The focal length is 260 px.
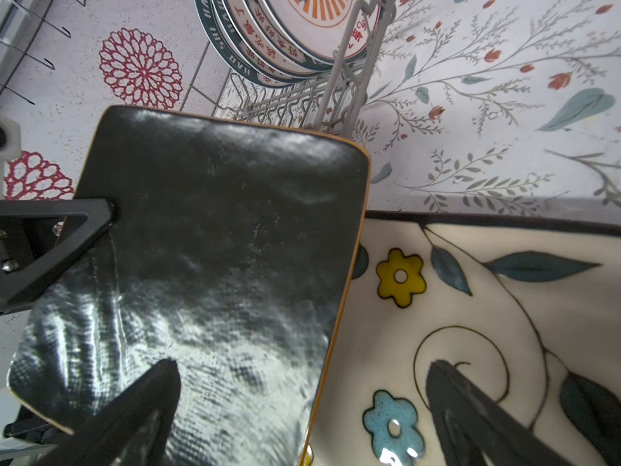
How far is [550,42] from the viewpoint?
0.184 meters

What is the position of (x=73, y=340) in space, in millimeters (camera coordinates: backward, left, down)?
(-171, 159, 67)

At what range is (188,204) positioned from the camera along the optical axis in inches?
6.66

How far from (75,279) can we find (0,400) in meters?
0.276

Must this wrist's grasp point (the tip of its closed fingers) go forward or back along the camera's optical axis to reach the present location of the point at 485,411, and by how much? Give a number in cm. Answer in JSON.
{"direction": "back", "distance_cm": 2.5}

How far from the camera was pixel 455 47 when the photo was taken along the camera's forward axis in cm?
23.4

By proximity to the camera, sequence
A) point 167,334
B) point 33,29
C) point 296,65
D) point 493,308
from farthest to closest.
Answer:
point 33,29 → point 296,65 → point 167,334 → point 493,308

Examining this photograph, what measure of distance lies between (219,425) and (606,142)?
10.38 inches

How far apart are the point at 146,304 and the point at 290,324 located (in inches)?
3.82

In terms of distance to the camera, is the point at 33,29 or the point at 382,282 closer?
the point at 382,282

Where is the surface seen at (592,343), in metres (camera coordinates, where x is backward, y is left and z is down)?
(-0.107, -0.111, 0.041)

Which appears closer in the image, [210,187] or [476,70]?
[210,187]

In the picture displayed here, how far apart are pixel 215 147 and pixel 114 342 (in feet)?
0.443

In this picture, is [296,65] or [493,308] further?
[296,65]

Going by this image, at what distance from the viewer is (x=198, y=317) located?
157 millimetres

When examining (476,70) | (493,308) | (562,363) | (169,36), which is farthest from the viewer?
(169,36)

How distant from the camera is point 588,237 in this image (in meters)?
0.114

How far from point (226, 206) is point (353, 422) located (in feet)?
0.489

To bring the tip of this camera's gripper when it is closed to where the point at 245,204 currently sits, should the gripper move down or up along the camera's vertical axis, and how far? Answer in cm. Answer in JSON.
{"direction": "up", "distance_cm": 6.5}

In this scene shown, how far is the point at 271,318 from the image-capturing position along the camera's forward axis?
0.147 metres

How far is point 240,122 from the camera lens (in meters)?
0.169

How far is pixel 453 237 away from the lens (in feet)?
0.495

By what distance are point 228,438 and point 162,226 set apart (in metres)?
0.125

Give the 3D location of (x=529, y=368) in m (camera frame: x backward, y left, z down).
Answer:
(-0.119, -0.097, 0.056)

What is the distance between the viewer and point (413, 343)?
15.5cm

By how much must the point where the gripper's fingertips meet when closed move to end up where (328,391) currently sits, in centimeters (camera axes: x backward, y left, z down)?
(-8.7, -1.6, 5.3)

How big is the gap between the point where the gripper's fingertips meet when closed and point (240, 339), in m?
0.066
